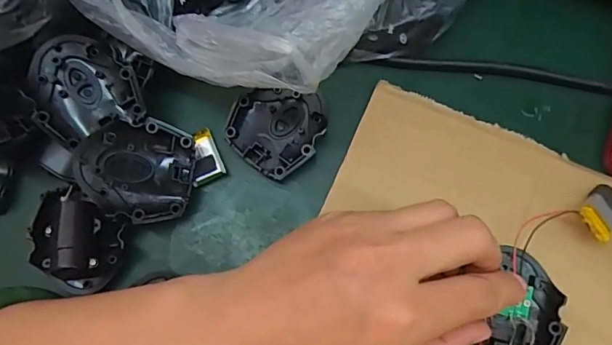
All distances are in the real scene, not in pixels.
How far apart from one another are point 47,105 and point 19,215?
3.10 inches

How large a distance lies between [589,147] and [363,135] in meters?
0.135

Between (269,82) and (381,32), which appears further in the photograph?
(381,32)

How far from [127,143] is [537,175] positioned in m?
0.232

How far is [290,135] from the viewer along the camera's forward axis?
11.08 inches

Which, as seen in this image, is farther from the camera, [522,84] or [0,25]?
[522,84]

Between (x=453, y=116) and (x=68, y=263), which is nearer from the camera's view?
(x=68, y=263)

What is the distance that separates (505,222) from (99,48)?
245 mm

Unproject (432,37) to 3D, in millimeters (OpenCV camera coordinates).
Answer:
(78, -83, 284)

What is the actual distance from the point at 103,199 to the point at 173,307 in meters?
0.086

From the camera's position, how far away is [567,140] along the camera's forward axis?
277 mm

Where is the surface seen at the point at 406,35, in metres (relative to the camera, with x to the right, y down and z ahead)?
(0.061, -0.083, 0.282)

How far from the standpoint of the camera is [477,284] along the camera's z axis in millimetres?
200

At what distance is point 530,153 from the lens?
0.267 m

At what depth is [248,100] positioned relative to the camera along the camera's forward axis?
10.86 inches

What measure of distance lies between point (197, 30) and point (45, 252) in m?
0.146

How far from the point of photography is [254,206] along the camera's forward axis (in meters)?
0.275

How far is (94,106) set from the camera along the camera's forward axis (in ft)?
0.858

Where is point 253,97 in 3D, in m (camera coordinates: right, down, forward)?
(-0.032, -0.045, 0.278)

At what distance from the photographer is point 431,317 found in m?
0.180

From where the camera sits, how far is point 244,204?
0.275m
